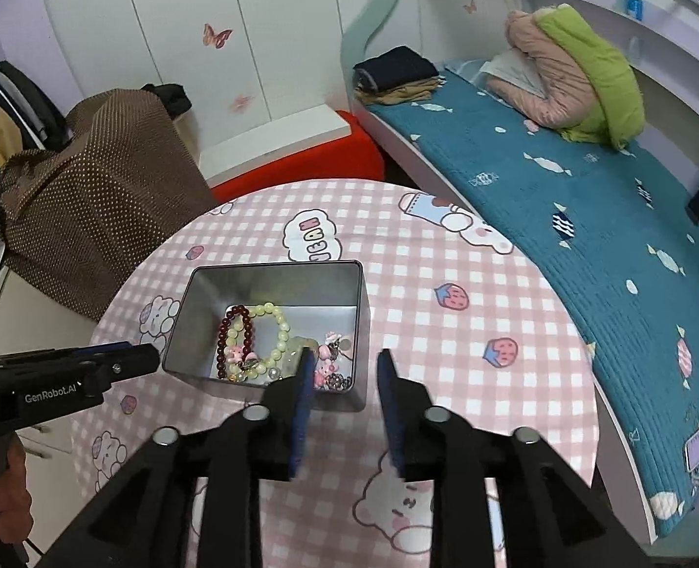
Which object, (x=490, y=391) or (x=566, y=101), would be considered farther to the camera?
(x=566, y=101)

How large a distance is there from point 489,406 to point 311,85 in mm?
1397

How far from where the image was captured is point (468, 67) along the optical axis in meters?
1.132

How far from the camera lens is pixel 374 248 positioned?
0.997 ft

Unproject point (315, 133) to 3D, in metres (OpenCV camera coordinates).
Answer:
(-0.130, -0.584, 1.065)

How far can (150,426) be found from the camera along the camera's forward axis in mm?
226

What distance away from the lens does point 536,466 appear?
53mm

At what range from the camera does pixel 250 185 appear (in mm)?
1066

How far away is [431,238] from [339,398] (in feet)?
0.629

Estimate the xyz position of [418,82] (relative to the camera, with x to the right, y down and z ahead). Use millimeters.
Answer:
(288, -827, 1019)

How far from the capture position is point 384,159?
1.239m

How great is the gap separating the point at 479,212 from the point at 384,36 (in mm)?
1002

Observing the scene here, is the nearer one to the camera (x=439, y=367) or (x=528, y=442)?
(x=528, y=442)

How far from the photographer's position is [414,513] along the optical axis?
167 millimetres

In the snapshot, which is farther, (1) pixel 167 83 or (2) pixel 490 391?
(1) pixel 167 83

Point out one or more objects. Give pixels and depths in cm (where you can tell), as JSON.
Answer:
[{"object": "open silver metal tin", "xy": [197, 316], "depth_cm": 23.6}, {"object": "dark red bead bracelet", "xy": [222, 340]}, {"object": "pale green bead bracelet", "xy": [281, 324]}, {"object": "brown dotted cloth", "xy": [96, 207], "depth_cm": 47.6}, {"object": "teal cover", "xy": [613, 237]}]

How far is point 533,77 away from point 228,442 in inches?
54.67

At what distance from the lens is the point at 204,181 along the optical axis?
96.1 centimetres
